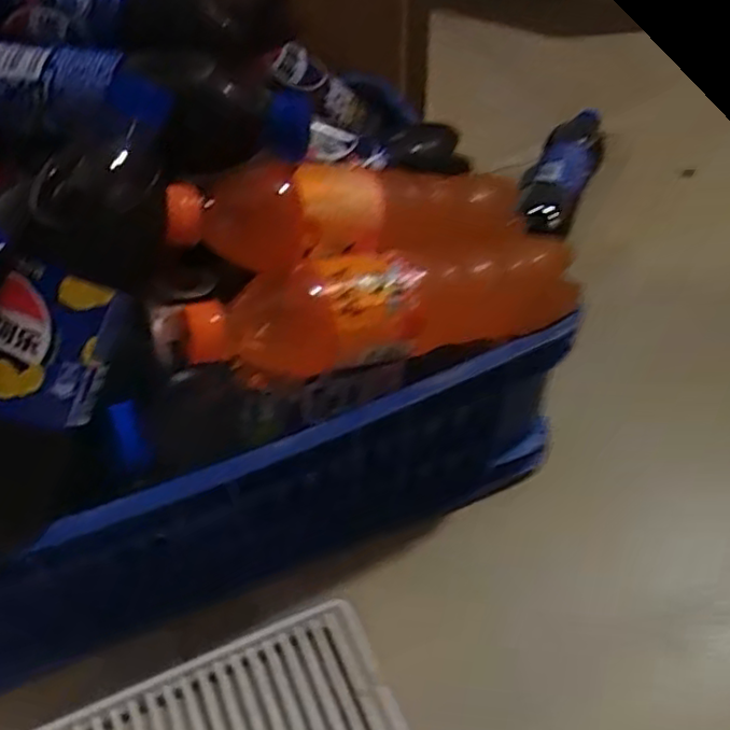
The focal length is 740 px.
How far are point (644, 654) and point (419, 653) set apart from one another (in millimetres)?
153

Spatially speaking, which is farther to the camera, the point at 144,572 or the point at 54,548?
the point at 144,572

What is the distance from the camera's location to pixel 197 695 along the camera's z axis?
1.541ft

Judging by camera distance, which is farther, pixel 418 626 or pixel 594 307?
pixel 594 307

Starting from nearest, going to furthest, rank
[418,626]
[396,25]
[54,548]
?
[54,548]
[418,626]
[396,25]

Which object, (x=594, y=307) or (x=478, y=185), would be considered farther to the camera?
(x=594, y=307)

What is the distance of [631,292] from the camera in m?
0.712

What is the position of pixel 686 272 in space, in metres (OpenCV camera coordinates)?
(0.302, -0.086, 0.695)

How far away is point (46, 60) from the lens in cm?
37.5

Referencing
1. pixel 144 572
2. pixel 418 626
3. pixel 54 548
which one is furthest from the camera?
pixel 418 626

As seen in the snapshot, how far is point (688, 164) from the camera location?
804mm

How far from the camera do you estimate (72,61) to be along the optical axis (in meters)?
0.377

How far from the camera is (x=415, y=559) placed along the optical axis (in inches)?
21.30

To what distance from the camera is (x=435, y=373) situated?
0.436 metres

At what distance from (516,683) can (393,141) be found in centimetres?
37.7

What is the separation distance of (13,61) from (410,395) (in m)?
0.270

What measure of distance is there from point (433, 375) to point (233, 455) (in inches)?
4.90

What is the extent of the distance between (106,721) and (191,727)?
5.3 centimetres

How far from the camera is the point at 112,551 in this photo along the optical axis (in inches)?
16.33

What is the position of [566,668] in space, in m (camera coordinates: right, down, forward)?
(0.137, 0.206, 0.504)

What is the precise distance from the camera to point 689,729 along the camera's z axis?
472 mm

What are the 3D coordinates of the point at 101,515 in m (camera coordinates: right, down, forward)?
(-0.135, 0.077, 0.379)

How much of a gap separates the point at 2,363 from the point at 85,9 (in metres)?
0.197
